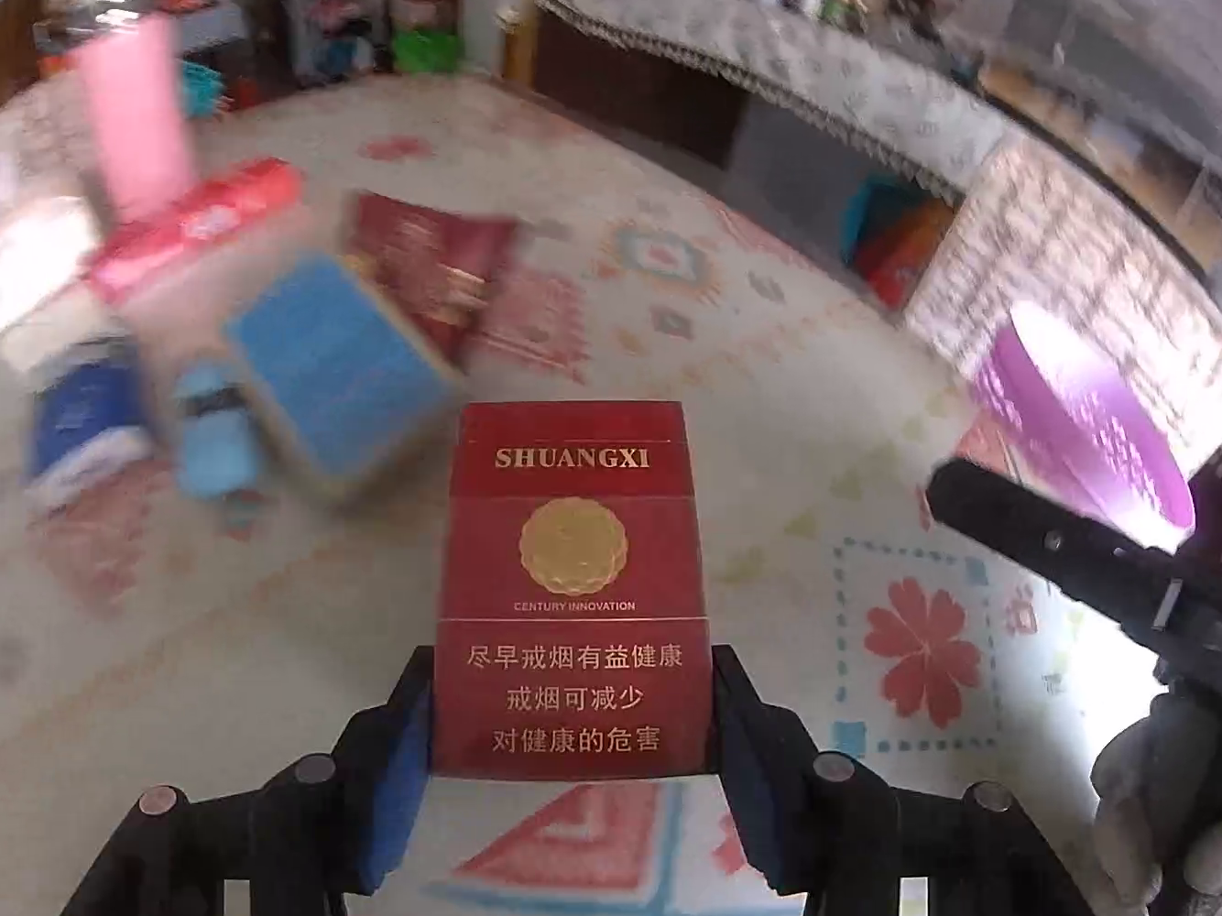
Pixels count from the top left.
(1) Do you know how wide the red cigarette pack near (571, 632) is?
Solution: around 0.055 m
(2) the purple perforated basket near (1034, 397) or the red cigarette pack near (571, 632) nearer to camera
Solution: the red cigarette pack
